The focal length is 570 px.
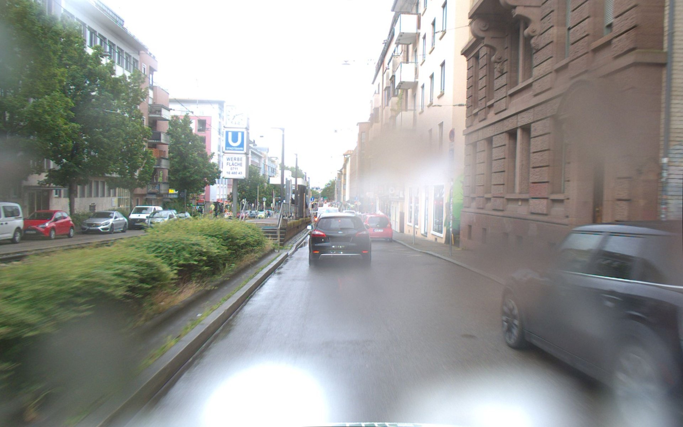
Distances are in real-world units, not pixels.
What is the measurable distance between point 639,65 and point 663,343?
342 inches

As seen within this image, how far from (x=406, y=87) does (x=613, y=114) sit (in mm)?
29586

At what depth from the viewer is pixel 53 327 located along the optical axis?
4344 millimetres

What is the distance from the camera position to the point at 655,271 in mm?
4100

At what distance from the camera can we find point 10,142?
93.2ft

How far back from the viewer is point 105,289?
208 inches

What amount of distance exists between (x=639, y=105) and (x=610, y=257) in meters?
7.21

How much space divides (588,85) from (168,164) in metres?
62.3

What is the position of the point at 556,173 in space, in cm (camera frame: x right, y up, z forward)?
(550, 92, 1509)

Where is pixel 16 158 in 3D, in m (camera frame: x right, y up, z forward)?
(-18.19, 2.68, 31.62)

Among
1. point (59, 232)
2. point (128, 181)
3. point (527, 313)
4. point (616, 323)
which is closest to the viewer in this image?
point (616, 323)

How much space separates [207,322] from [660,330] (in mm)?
5127

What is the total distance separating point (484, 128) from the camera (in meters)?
21.3

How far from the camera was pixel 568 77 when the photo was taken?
46.4 feet

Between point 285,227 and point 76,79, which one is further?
point 76,79

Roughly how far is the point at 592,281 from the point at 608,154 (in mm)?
7512

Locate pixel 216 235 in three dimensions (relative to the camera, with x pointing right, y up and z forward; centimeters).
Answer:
(-259, -48, 1140)

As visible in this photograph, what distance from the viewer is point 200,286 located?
8627 mm

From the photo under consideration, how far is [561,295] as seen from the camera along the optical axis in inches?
216

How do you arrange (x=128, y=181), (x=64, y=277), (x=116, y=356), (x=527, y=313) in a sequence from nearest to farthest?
1. (x=64, y=277)
2. (x=116, y=356)
3. (x=527, y=313)
4. (x=128, y=181)

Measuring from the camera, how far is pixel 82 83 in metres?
34.9

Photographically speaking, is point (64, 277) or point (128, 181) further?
point (128, 181)

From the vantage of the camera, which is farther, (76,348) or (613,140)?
(613,140)
